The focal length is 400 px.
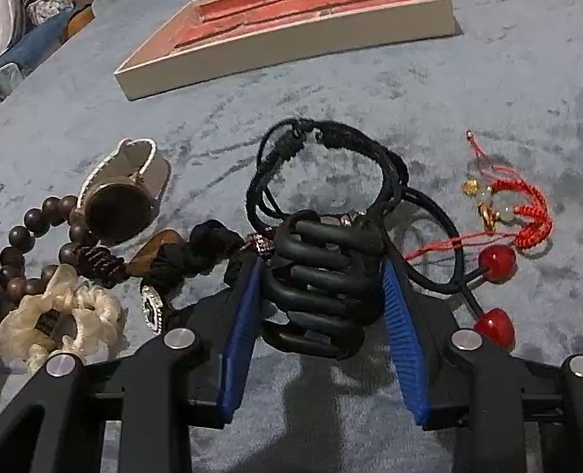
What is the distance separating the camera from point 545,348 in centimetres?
12.3

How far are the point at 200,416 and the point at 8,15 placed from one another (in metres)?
2.350

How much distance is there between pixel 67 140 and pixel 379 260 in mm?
378

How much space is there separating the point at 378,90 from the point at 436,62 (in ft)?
0.179

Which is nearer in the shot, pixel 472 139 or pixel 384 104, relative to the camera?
pixel 472 139

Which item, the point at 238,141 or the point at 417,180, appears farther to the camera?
the point at 238,141

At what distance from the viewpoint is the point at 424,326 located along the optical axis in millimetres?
84

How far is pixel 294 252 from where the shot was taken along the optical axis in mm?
119

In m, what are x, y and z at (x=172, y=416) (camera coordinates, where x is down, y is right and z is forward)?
(0.031, -0.020, 0.062)

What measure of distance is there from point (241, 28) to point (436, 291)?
407 millimetres

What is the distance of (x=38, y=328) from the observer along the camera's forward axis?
0.599 feet

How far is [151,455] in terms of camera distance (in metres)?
0.053

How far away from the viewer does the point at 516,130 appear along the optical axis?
0.194 meters

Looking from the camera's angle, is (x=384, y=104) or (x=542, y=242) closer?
(x=542, y=242)

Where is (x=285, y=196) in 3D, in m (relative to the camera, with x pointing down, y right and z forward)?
(-0.021, -0.003, 0.213)

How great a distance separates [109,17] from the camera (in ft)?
2.692

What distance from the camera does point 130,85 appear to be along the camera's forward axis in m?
0.362

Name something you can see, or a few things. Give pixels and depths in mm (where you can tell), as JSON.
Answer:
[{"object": "red string bracelet", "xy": [513, 207]}, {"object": "shallow beige jewelry tray", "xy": [292, 39], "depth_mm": 304}]
